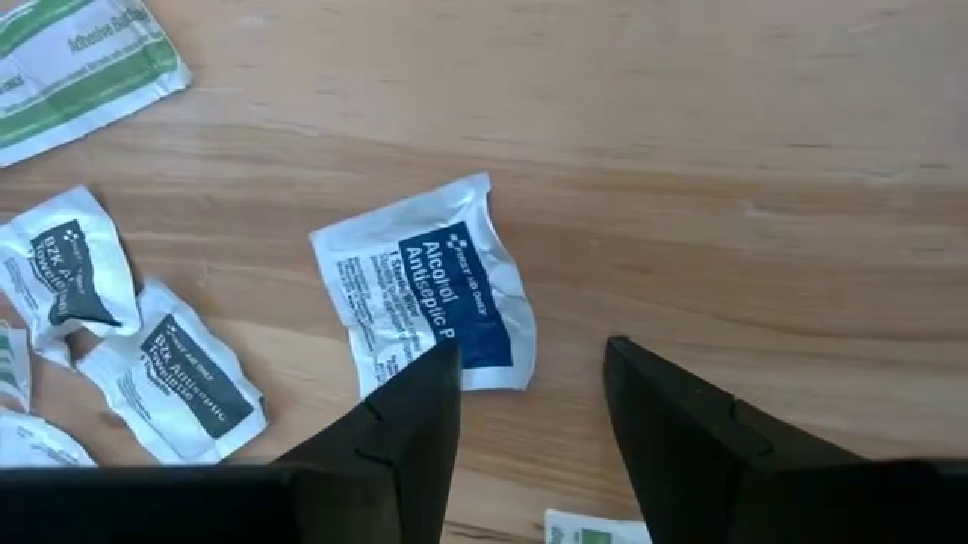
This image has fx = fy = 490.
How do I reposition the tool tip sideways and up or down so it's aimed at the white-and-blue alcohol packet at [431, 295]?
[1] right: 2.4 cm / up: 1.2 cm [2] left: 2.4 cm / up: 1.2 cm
[2] left: 2.4 cm / up: 1.2 cm
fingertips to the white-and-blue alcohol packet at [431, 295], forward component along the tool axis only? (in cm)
0.6 cm
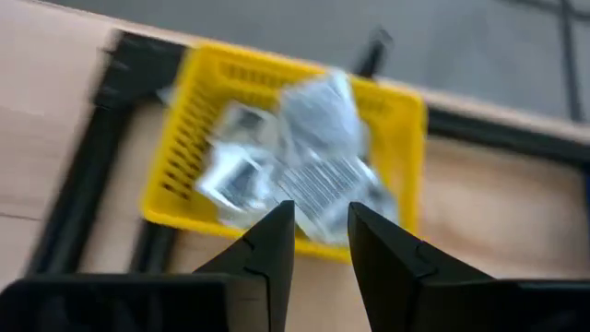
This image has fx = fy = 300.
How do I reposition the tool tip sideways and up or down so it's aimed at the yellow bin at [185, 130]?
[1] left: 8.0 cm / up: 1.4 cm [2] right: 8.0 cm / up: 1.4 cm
[1] left: 8.0 cm / up: 1.4 cm
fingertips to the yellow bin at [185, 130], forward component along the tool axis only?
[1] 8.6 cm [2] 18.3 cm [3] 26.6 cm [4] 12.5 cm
[1] 8.6 cm
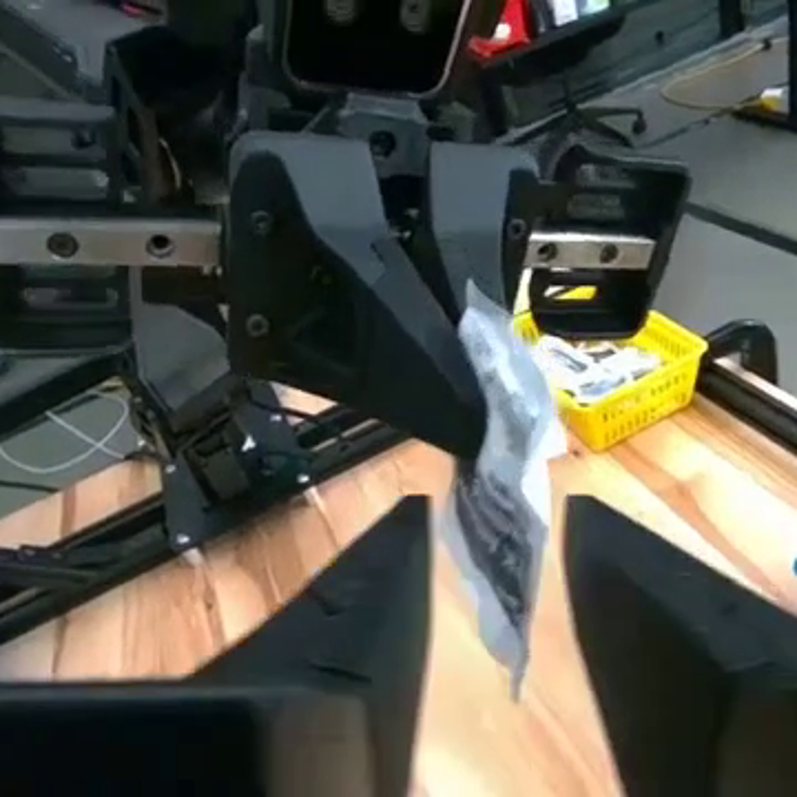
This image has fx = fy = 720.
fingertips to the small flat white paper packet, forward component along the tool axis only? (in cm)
0.8 cm
